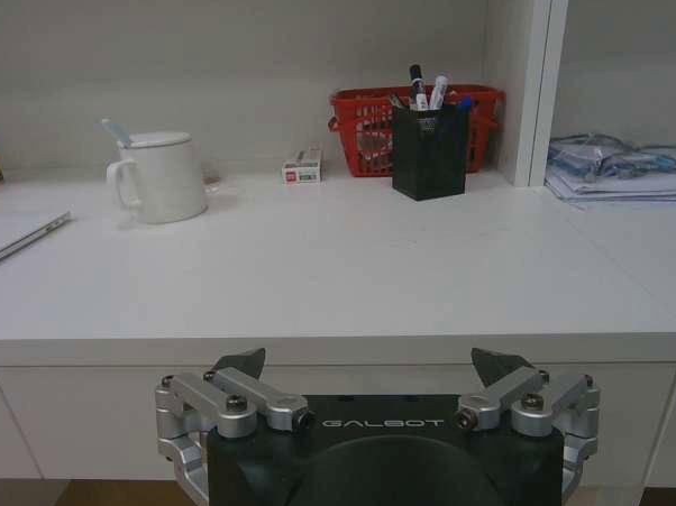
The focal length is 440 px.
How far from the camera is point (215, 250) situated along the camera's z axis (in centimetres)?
44.3

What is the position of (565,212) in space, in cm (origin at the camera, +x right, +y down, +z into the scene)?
(25.3, -4.5, 48.5)

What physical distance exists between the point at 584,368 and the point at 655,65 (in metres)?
0.678

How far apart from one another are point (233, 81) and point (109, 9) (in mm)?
228

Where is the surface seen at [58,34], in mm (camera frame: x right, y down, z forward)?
(-479, -376, 765)

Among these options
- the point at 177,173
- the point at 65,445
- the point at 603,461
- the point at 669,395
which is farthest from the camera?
the point at 177,173

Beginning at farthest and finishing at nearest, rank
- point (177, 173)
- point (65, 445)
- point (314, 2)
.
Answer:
point (314, 2), point (177, 173), point (65, 445)

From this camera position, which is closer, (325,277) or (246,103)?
(325,277)

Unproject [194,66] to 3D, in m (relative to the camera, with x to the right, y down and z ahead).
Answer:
(-0.249, -0.324, 0.771)

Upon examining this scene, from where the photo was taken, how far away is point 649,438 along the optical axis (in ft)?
1.045

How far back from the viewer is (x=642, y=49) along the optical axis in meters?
0.710

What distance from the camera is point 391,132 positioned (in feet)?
2.044

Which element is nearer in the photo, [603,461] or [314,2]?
[603,461]

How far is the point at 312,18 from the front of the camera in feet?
2.381

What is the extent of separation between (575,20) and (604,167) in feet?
1.037

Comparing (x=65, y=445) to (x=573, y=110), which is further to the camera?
(x=573, y=110)

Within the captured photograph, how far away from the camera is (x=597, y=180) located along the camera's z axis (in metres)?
0.537

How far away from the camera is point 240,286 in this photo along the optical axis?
0.372 meters

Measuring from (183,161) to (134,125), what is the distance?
38.1 cm

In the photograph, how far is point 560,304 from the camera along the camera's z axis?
1.035 feet

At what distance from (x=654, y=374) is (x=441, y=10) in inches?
24.86

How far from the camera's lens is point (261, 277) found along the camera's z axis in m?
0.385

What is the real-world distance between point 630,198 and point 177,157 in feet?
1.728
